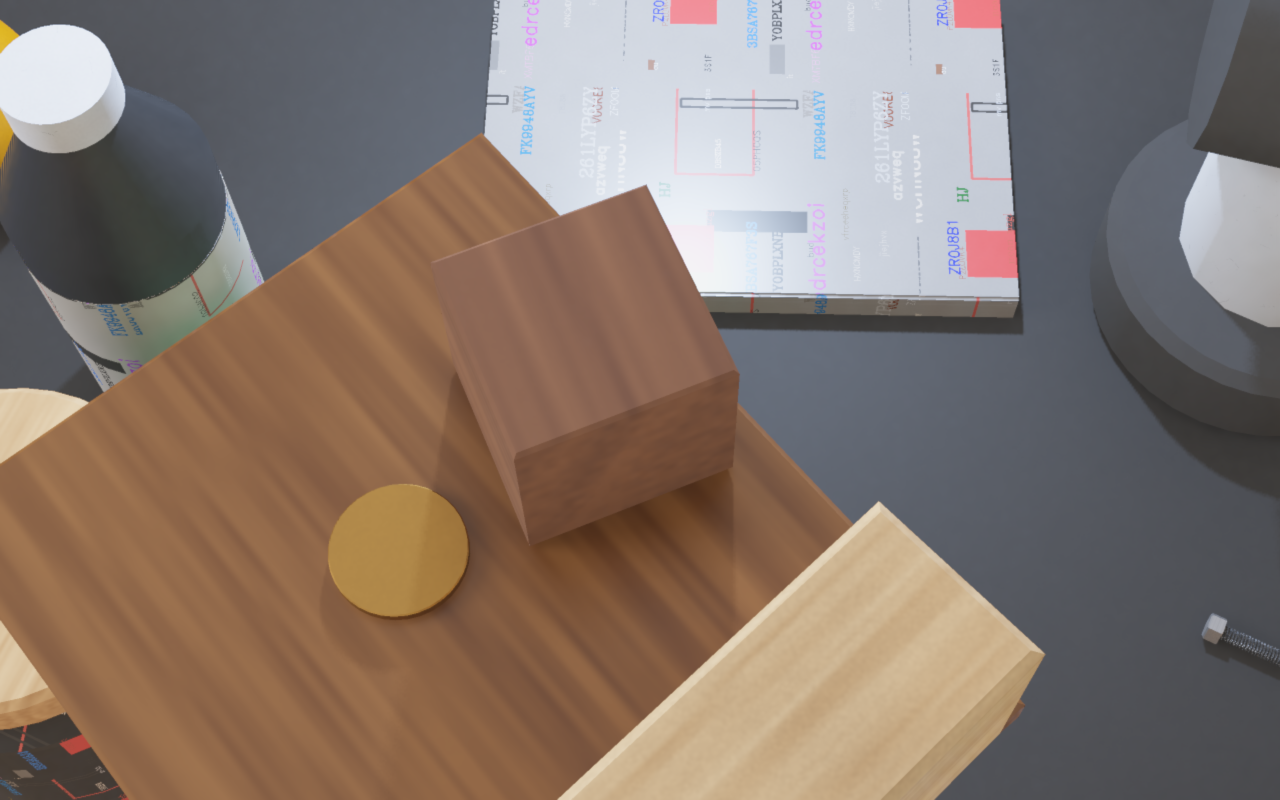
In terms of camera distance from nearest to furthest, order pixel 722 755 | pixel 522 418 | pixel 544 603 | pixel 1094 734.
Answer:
1. pixel 722 755
2. pixel 522 418
3. pixel 544 603
4. pixel 1094 734

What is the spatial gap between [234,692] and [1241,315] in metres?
0.408

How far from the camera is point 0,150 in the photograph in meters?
0.607

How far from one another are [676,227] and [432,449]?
357mm

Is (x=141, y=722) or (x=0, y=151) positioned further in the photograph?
(x=0, y=151)

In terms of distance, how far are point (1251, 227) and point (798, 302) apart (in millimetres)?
145

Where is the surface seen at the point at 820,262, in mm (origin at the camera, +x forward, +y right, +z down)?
(623, 59, -45)

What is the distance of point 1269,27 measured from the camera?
18.46 inches

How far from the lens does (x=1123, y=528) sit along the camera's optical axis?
59.4 centimetres

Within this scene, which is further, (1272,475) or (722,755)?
(1272,475)

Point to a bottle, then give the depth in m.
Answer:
[114,204], 0.496 m

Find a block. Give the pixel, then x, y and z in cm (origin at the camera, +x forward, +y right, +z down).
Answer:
[589,362], at (25.1, -0.7, -0.5)

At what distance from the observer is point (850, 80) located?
653 millimetres

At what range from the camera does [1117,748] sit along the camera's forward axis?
56.4 centimetres

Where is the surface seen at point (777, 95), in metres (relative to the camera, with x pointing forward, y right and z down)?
(0.651, 0.047, -0.104)

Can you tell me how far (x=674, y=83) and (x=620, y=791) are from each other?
0.460 metres

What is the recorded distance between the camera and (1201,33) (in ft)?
2.213

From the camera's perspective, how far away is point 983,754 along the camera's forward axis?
22.20 inches

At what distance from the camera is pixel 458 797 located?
0.258 meters
